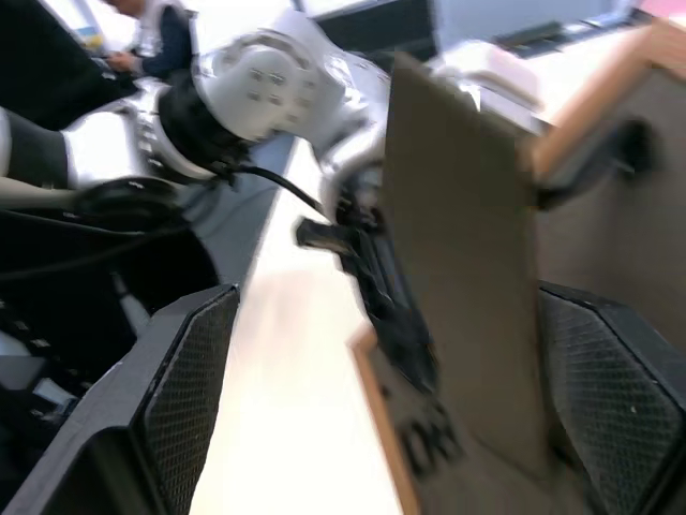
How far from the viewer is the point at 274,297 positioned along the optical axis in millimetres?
402

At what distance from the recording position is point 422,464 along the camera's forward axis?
164mm

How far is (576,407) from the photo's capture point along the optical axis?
79 mm

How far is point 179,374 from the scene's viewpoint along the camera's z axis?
6.6 cm

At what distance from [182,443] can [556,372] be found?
7.2 centimetres

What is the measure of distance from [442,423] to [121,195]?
243 mm

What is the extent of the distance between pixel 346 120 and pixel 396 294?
106mm

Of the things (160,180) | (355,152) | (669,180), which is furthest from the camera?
(160,180)

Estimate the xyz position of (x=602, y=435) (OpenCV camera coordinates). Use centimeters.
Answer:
(4.5, 3.0, 7.1)

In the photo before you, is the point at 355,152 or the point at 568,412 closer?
the point at 568,412

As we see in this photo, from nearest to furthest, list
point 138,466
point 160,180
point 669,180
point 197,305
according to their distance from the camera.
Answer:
1. point 138,466
2. point 197,305
3. point 669,180
4. point 160,180

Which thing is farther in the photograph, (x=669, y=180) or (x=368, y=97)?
(x=368, y=97)

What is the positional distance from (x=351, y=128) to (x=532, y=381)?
6.58 inches

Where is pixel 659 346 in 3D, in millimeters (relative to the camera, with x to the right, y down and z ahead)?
(50, 14, 65)

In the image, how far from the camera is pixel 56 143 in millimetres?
268

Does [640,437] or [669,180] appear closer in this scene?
[640,437]

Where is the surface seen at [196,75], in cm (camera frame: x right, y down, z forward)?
(-8.2, -10.5, 24.4)

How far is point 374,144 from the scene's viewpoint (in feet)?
0.66

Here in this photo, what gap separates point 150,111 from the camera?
269 millimetres

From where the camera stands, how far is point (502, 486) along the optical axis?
5.38 inches

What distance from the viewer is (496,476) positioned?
0.14 meters

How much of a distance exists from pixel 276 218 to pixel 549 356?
44.0cm

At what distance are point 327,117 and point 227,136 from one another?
0.215 feet
